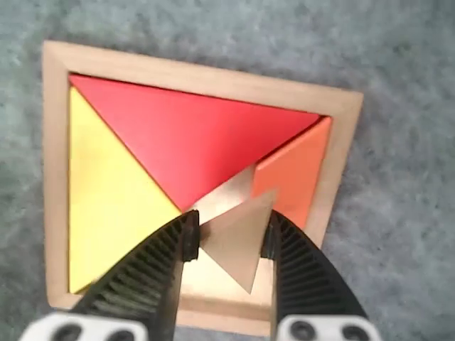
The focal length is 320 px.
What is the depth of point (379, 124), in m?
0.136
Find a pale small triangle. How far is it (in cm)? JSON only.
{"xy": [234, 252], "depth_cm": 11.7}
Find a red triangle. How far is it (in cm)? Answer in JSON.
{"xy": [192, 135], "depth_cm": 13.0}
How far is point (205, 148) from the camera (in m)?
0.132
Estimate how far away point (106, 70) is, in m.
0.124
